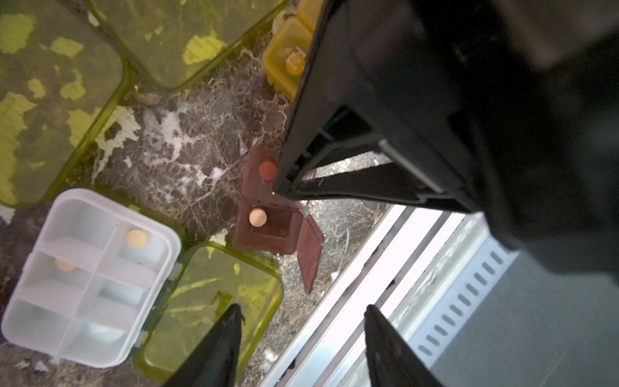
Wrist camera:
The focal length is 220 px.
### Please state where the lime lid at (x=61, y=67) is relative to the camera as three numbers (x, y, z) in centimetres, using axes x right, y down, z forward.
[-12.8, -6.2, 11.5]

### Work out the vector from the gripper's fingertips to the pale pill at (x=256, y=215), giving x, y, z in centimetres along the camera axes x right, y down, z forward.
[-2.6, -3.8, 3.1]

